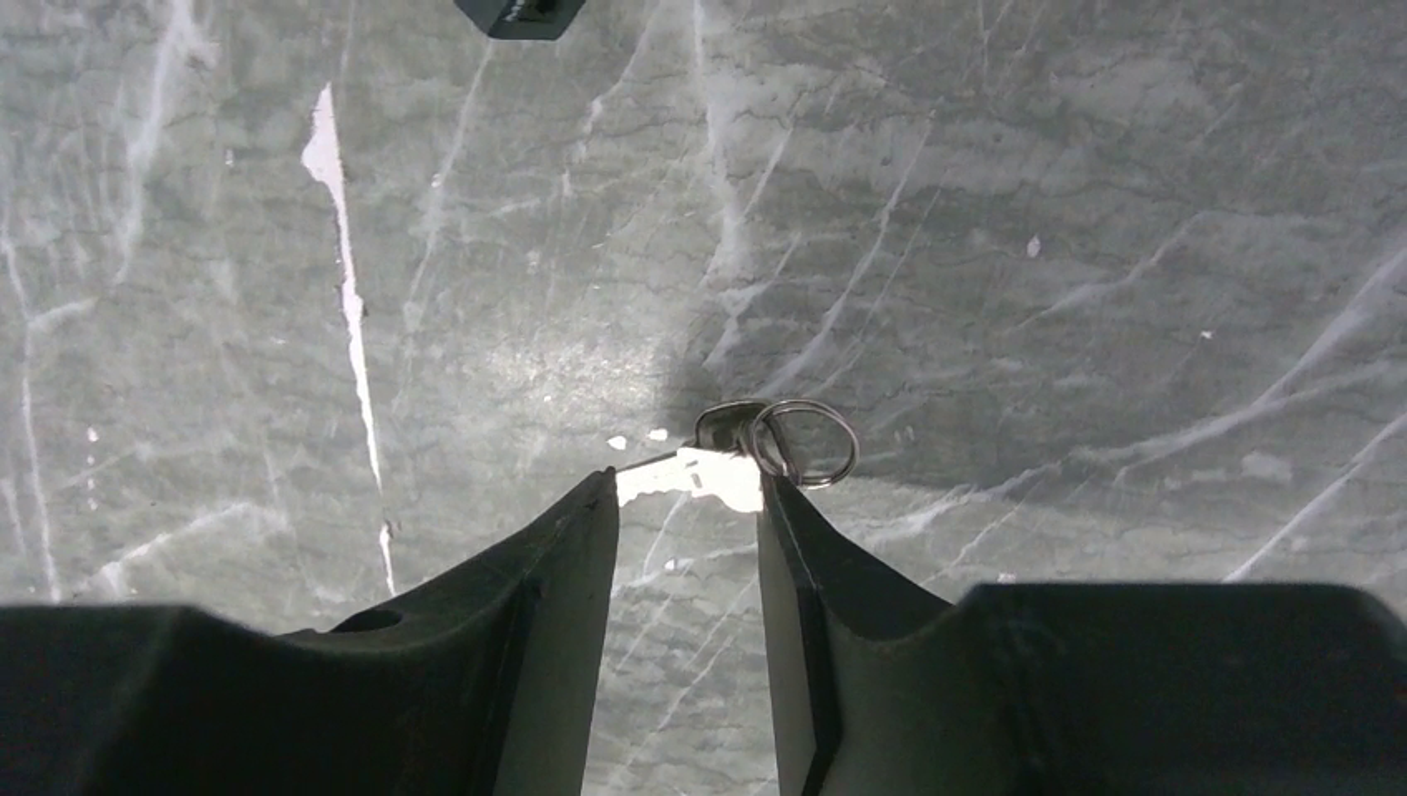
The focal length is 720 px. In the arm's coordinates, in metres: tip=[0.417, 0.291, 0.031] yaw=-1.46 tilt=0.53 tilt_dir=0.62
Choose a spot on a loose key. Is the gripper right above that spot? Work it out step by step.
Loose key: pixel (705, 478)
Where the gripper would land: (712, 447)
Offset right in the image: about -0.001 m
Offset up in the image: about -0.008 m
Image right, in the arm's axes = (cos(yaw), sin(yaw)) = (cos(-1.46), sin(-1.46)) = (0.111, -0.994)
Image up, in the arm's axes = (-sin(yaw), cos(yaw)) = (0.994, 0.111)
Move = offset right * image right + offset up * image up = -0.001 * (0.111, -0.994) + (-0.008) * (0.994, 0.111) = (-0.008, 0.000) m
New position = tip + move = (0.417, 0.291) + (-0.008, 0.000) = (0.409, 0.291) m
Length of the move = sqrt((-0.008)^2 + 0.000^2) = 0.008 m
Lined up (within 0.02 m)? 0.008 < 0.02, so yes
